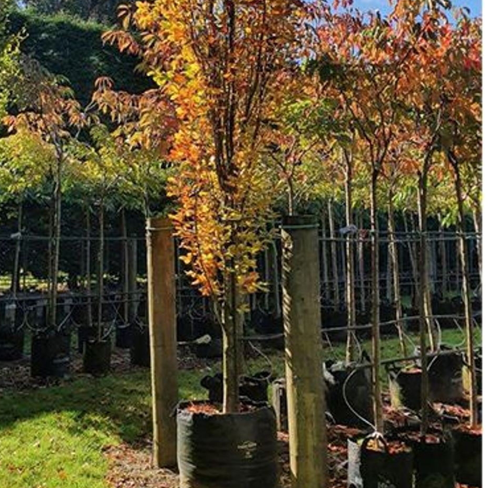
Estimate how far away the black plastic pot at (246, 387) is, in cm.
319.5
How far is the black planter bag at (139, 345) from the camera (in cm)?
470.3
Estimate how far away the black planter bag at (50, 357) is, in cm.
423.8
